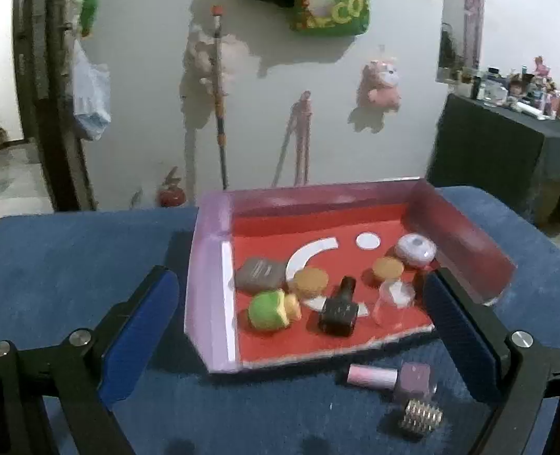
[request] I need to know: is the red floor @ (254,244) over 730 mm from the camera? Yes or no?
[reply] No.
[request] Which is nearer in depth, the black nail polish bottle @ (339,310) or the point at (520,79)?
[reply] black nail polish bottle @ (339,310)
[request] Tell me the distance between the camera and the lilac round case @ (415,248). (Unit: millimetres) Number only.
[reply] 369
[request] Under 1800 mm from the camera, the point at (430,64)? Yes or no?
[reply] Yes.
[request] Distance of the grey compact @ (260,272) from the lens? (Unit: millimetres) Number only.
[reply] 352
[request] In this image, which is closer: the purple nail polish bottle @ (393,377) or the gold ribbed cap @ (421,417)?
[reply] gold ribbed cap
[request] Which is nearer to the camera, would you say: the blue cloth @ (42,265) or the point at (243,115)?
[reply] blue cloth @ (42,265)
